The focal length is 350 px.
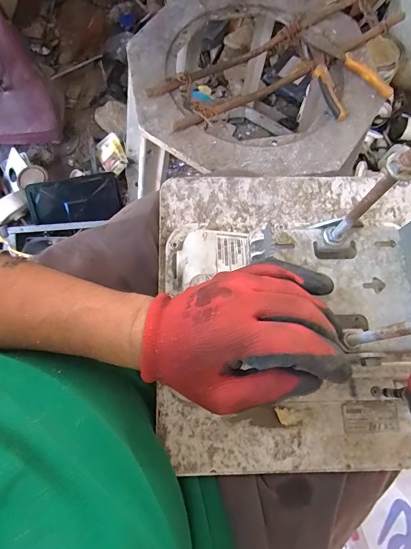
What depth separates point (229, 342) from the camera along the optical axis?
8.39 inches

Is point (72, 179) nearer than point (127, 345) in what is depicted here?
No

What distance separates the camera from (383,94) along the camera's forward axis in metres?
0.549

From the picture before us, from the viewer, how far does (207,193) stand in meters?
0.396

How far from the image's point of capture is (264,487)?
321 mm

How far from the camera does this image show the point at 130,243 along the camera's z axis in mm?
381

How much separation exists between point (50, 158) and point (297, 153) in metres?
0.677

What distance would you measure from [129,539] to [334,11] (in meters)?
0.763

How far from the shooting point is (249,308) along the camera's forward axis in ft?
0.732

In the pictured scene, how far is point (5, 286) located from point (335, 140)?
49.3 cm

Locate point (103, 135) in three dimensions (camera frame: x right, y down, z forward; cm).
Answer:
(-26.0, -35.5, 87.3)

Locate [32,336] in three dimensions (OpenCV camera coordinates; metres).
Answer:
(-0.133, 0.047, 0.266)

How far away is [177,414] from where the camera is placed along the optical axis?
33.3 centimetres

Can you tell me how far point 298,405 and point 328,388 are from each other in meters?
0.033

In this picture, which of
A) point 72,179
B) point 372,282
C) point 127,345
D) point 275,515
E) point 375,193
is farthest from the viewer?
point 72,179

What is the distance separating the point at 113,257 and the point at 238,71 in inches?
33.01

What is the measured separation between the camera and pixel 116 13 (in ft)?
3.341

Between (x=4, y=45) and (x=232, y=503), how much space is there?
0.929 m

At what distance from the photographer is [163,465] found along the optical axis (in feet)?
1.008

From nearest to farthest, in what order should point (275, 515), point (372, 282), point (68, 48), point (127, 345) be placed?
point (127, 345)
point (372, 282)
point (275, 515)
point (68, 48)

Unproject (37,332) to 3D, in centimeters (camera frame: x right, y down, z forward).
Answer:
(-12.8, 4.4, 26.3)

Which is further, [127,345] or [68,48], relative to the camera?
[68,48]

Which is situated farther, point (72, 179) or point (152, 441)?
point (72, 179)
